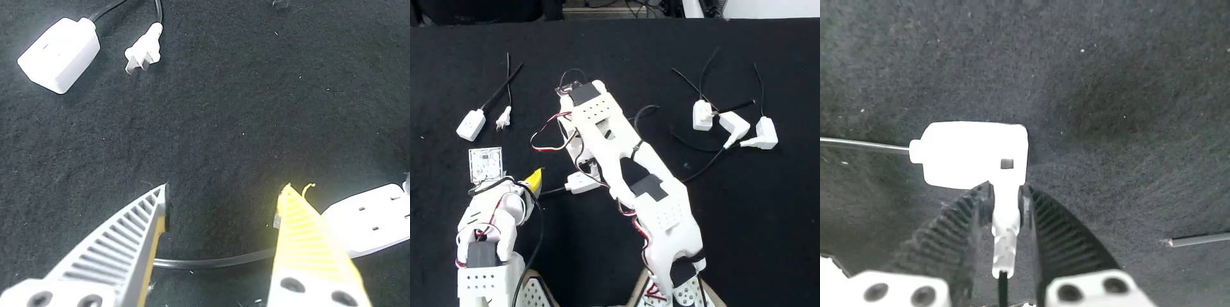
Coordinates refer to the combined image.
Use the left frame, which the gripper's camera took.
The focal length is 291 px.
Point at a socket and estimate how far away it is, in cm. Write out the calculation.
Pixel: (372, 218)
Edge pixels: (362, 192), (380, 249)
Size in the image = √((380 - 362)² + (249 - 192)²) = 60 px
Physical size ≈ 3.2 cm
Distance from the camera = focal length × physical size / size in the image = 291 × 3.2 / 60 = 15.5 cm
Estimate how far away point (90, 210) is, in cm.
17.1
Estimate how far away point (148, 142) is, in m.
0.192
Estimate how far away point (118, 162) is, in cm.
18.4
